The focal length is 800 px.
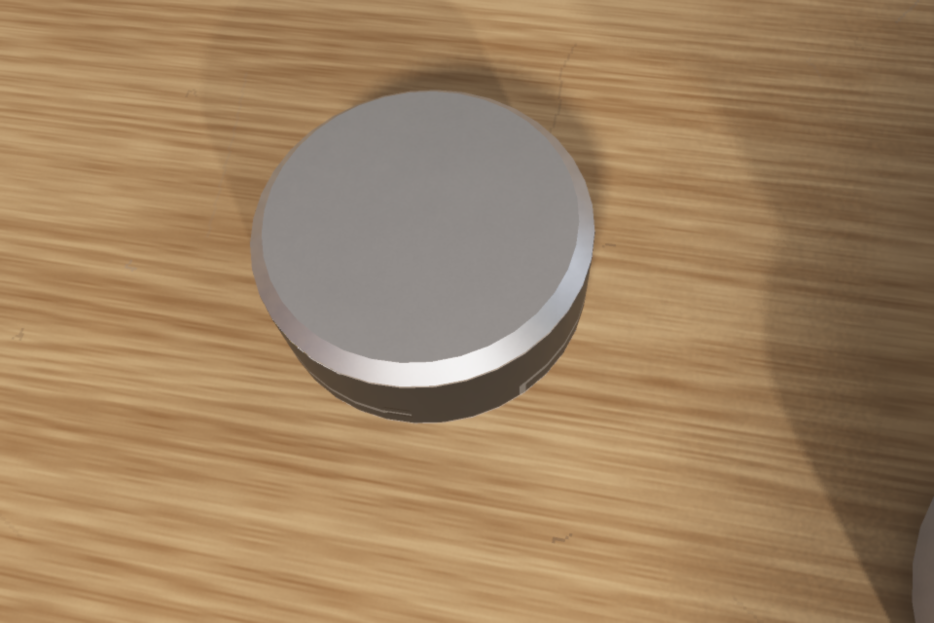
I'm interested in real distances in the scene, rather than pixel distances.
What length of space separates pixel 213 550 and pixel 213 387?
4.3 cm

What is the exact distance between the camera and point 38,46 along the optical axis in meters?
0.274

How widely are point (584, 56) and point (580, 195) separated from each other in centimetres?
8.3

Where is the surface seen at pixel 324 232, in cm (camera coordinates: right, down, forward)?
(-3.4, -1.9, 19.3)

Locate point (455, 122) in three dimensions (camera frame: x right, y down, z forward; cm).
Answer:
(-0.3, -4.9, 20.5)

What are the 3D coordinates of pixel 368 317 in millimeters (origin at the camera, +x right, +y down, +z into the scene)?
(-23, 1, 182)

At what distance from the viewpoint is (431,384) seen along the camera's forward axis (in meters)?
0.178

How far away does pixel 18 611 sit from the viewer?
192 millimetres

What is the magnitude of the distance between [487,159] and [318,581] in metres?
0.111

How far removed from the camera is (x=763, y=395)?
0.205 metres

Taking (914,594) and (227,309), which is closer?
(914,594)

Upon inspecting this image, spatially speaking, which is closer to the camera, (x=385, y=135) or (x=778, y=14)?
(x=385, y=135)

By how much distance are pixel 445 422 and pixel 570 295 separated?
4.9cm

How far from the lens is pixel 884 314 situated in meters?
0.213

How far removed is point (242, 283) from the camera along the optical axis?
22.8 cm

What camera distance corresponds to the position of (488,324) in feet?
0.589

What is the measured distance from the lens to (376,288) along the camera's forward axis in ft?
0.608

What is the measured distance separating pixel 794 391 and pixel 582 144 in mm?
94

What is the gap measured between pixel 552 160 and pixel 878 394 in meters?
0.102

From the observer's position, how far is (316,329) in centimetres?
18.1

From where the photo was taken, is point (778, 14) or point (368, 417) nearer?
point (368, 417)

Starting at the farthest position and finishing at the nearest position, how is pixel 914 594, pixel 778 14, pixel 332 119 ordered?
pixel 778 14
pixel 332 119
pixel 914 594

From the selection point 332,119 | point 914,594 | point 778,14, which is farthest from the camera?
point 778,14
